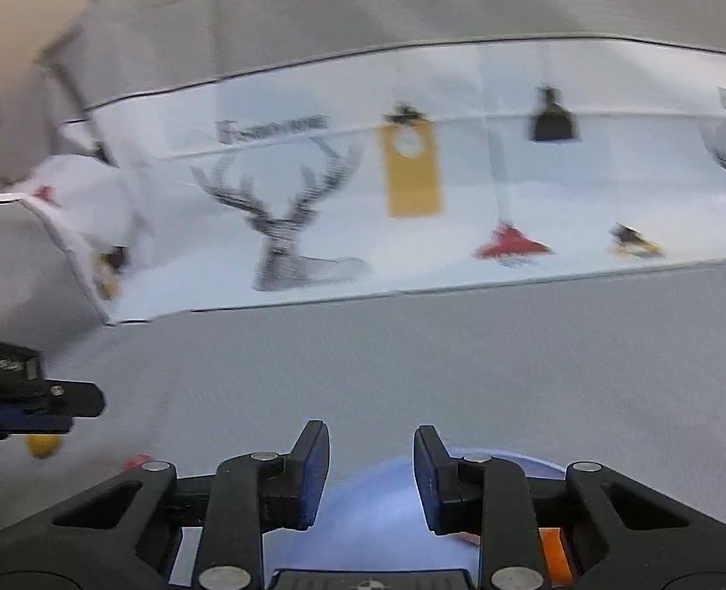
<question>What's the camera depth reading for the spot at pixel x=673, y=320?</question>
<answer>14.6 inches</answer>
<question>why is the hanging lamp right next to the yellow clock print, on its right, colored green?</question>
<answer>It's not green, that lamp print is red.</answer>
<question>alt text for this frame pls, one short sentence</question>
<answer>Black gripper fingers over a pale blue dish, with a gray and white printed cloth behind.</answer>
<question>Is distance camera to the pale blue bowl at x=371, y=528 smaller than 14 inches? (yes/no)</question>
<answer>Yes</answer>
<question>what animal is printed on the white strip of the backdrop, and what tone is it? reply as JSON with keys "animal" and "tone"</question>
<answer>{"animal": "deer", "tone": "gray"}</answer>
